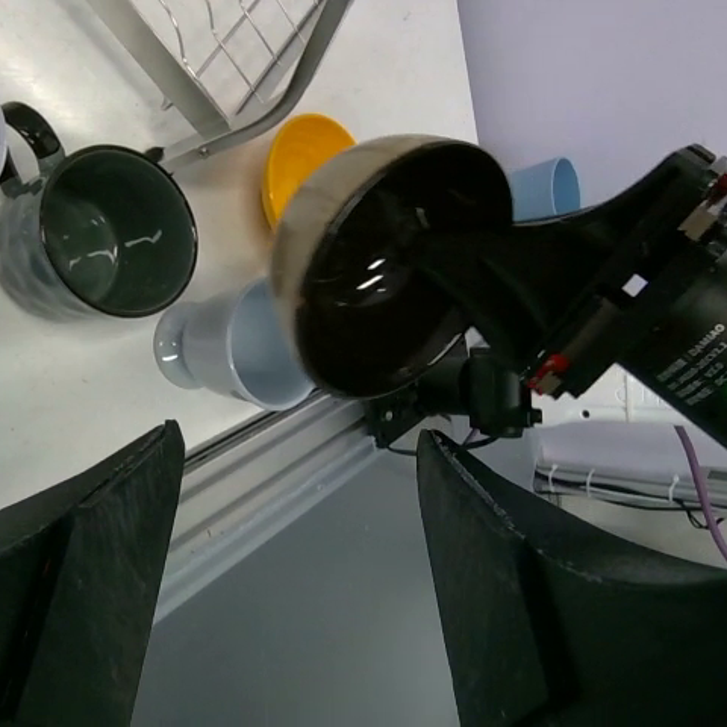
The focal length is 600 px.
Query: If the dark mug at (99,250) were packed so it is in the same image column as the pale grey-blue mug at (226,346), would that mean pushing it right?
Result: yes
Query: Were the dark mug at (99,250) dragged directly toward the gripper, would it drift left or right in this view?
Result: right
